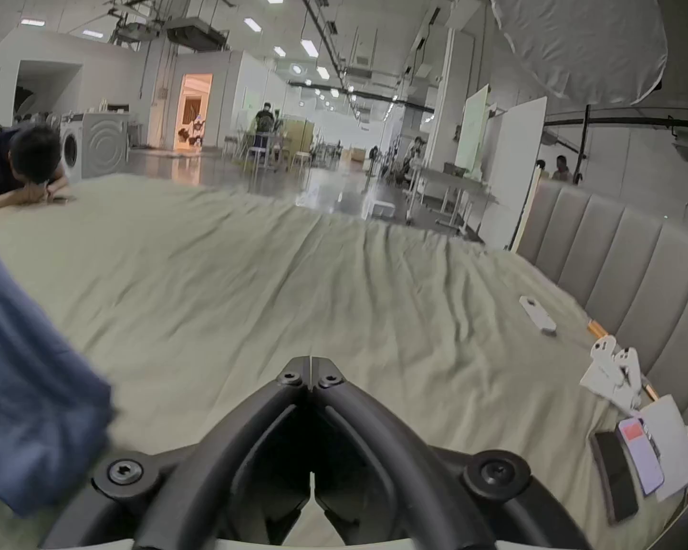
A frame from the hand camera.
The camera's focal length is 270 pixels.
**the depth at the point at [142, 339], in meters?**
about 0.260m

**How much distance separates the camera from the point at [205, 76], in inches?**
about 208.8in

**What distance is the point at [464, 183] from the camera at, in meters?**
about 3.125m

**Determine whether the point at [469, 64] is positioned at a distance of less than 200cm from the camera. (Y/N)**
N

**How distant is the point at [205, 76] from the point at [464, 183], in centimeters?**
about 705.1cm

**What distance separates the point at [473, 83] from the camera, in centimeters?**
about 453.4cm

